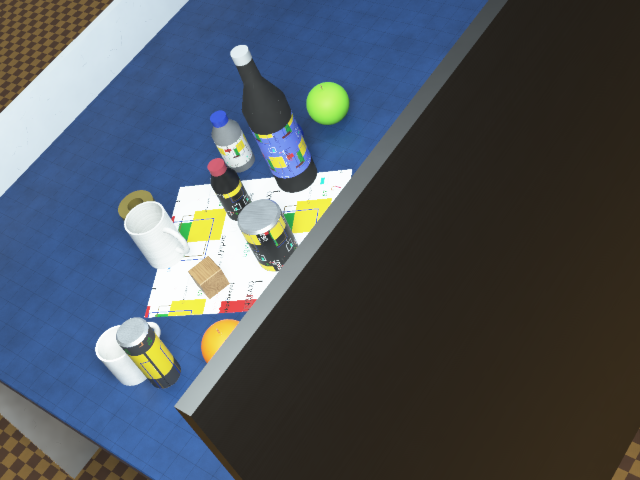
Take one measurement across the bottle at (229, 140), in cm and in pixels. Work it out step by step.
True span ≈ 5.2 cm
Opposite edges: (217, 147), (243, 134)
Apparent span = √((243 − 217)² + (147 − 134)²) = 29 px
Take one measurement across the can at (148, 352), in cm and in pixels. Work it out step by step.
True span ≈ 5.1 cm
Opposite edges: (135, 363), (162, 342)
Apparent span = √((162 − 135)² + (363 − 342)²) = 34 px
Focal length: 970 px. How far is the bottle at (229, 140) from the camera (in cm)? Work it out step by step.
Depth = focal length × true span ÷ apparent span = 970 × 5.2 ÷ 29 = 173.9 cm
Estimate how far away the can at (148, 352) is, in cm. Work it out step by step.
Depth = focal length × true span ÷ apparent span = 970 × 5.1 ÷ 34 = 145.5 cm
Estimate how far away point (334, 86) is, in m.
1.761
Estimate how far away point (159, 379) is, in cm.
151.3
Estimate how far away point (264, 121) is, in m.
1.586
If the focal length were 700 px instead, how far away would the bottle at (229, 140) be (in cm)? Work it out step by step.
Depth = focal length × true span ÷ apparent span = 700 × 5.2 ÷ 29 = 125.5 cm
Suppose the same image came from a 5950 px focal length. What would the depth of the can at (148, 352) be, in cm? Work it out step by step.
Depth = focal length × true span ÷ apparent span = 5950 × 5.1 ÷ 34 = 892.5 cm
